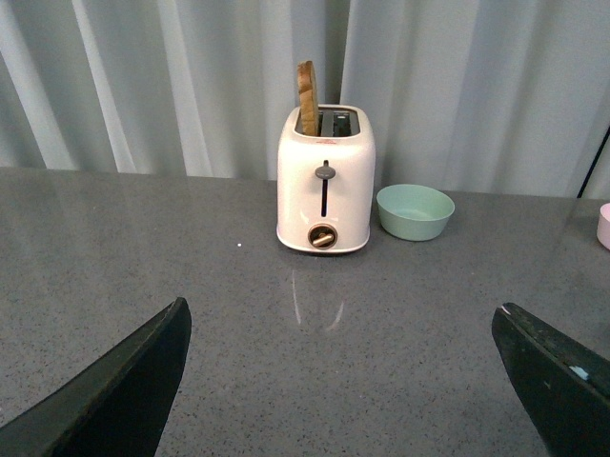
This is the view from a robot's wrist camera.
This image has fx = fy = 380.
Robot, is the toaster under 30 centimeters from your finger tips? No.
